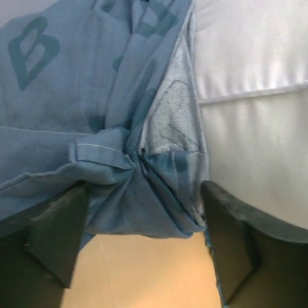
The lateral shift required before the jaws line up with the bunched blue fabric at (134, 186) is 0.006 m left.
